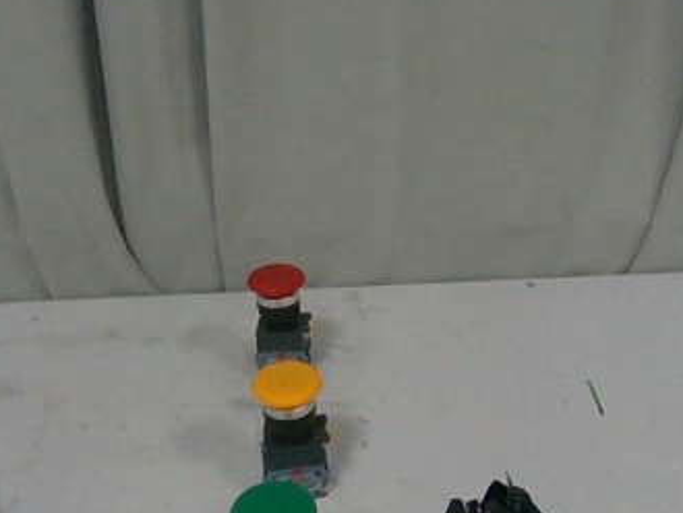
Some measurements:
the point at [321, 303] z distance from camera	65.4 cm
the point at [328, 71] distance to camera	56.6 cm
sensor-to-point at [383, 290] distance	66.6 cm
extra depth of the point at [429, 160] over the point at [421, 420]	8.3 cm
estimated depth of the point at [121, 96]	57.1 cm
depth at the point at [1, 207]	62.6 cm
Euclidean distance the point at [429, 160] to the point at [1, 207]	31.9 cm
